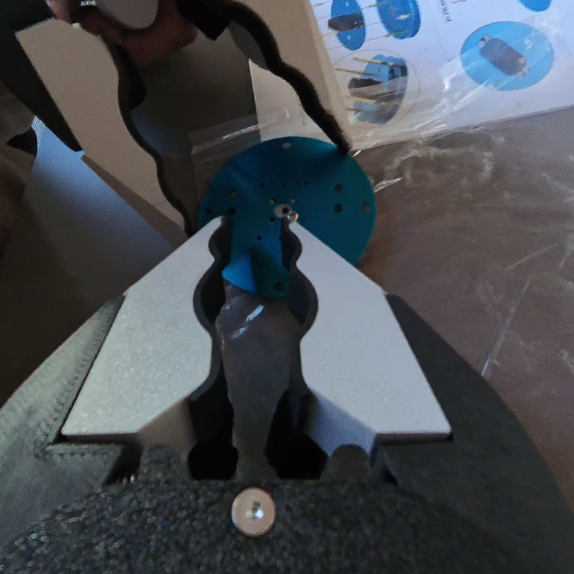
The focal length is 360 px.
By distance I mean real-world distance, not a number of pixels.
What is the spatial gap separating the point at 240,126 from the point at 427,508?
173 mm

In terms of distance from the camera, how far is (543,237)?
156 mm

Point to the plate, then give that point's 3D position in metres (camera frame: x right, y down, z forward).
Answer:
(334, 217), at (0.020, -0.031, 0.159)

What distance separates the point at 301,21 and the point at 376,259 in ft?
0.320

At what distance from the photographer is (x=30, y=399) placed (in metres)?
0.067

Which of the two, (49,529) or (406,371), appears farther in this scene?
(406,371)

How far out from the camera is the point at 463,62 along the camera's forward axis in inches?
6.90

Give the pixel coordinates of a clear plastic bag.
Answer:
[508, 249]

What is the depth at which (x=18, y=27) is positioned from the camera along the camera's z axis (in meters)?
0.104

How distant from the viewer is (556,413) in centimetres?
14.4

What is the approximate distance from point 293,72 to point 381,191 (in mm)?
64

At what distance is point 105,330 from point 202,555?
5.2 cm

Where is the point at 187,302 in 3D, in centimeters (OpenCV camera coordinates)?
(-2.6, 0.3, 9.1)

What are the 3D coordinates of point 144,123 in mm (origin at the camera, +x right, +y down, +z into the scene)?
(-78, -89, 185)

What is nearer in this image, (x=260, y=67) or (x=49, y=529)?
(x=49, y=529)

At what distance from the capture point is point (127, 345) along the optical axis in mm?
79

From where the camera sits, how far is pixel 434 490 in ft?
0.196

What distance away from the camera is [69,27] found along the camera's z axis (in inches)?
4.22
